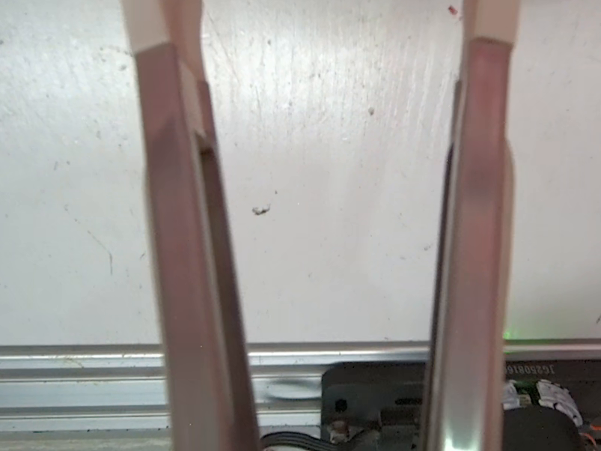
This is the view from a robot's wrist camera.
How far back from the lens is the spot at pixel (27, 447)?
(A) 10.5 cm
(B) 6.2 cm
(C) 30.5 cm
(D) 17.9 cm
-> (C) 30.5 cm
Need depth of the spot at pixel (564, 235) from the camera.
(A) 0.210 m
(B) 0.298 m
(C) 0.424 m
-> (A) 0.210 m
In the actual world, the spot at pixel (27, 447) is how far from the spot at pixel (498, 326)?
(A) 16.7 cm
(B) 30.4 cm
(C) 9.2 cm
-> (B) 30.4 cm
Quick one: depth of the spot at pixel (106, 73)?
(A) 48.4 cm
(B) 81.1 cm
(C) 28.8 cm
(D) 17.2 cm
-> (D) 17.2 cm
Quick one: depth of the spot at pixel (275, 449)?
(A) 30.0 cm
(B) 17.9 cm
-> (A) 30.0 cm
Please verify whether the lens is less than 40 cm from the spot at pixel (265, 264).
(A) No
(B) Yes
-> (B) Yes
